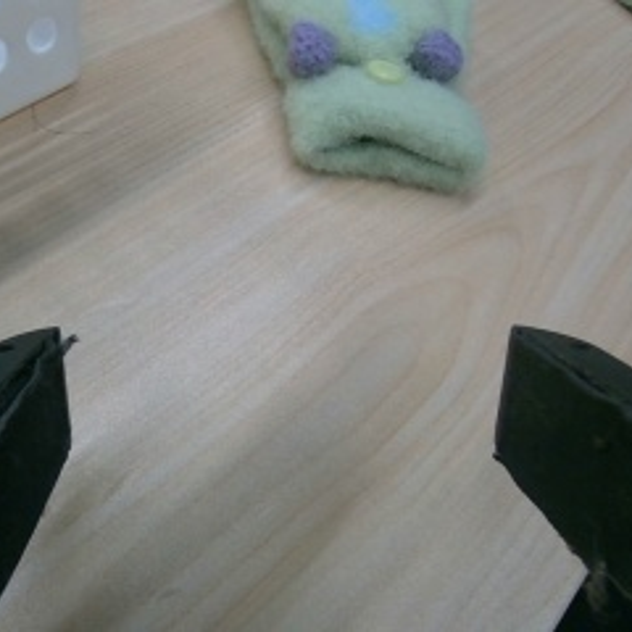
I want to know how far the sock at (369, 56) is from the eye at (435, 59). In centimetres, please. 2 cm
